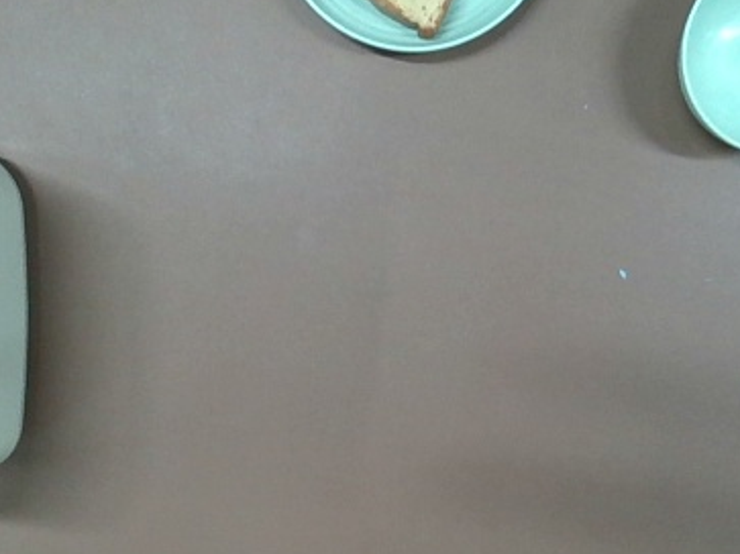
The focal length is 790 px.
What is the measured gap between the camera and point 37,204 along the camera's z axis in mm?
612

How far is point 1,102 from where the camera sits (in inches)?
23.95

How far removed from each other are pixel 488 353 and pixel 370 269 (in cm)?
11.0

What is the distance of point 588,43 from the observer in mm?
581

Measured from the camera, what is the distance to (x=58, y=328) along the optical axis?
61.8cm

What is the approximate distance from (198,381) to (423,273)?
0.193 metres

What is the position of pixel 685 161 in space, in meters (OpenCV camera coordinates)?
(0.230, -0.083, 0.582)

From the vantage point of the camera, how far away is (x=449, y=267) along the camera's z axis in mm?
597

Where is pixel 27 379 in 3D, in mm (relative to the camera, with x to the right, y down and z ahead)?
(-271, 82, 622)

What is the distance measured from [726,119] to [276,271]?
340 millimetres

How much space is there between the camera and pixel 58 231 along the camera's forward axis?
0.613 m

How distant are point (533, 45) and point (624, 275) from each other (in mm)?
180

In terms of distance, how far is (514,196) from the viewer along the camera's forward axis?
0.591 meters

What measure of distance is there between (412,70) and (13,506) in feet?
1.532

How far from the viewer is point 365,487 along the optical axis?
0.611 metres

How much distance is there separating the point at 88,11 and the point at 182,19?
7.0cm

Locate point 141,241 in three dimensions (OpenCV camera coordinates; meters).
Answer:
(-0.174, -0.026, 0.610)

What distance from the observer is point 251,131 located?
0.599 metres
